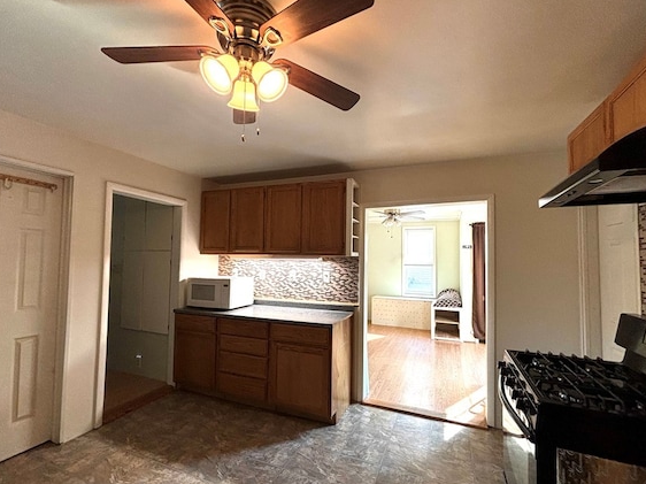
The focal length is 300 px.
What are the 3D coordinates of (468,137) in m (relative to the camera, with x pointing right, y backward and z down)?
(1.14, -2.31, -0.81)

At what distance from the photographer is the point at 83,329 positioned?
2462 mm

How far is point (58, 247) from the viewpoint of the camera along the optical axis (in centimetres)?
240

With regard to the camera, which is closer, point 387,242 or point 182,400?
point 182,400

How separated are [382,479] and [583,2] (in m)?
2.64

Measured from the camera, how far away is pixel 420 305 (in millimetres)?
6228

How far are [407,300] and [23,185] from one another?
19.8 ft

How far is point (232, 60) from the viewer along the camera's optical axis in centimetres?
117

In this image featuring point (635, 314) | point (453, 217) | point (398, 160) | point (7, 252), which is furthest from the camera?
point (453, 217)

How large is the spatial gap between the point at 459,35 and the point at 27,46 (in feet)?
6.35

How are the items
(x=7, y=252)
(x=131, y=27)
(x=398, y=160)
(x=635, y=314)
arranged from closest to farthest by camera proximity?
(x=131, y=27)
(x=635, y=314)
(x=7, y=252)
(x=398, y=160)

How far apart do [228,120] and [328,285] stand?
6.47ft

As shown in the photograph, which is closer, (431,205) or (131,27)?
(131,27)

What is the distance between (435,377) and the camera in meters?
3.65

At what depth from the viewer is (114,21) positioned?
1248 millimetres

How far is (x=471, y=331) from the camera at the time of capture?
5.39 meters

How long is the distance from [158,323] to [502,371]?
341cm

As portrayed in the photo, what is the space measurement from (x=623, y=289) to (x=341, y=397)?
234 centimetres

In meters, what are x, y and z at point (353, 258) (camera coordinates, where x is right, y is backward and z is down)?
(0.34, -3.24, 0.18)

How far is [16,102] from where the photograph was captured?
194cm

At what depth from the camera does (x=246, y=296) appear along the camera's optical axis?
3.44 meters

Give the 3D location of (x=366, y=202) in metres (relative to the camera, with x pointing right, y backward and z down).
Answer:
(0.47, -3.18, -0.41)

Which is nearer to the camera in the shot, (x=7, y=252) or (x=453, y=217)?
(x=7, y=252)
